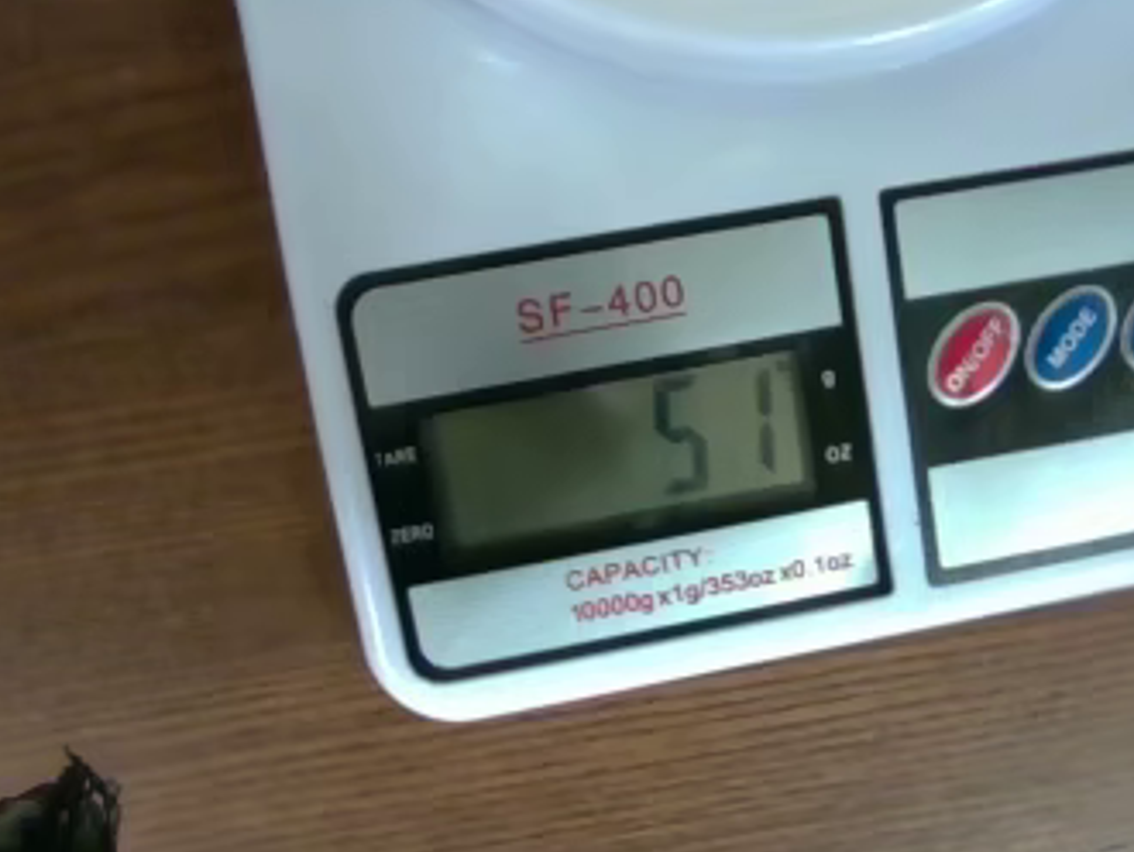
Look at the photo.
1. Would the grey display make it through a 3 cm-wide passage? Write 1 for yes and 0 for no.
1
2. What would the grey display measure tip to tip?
5.0 cm.
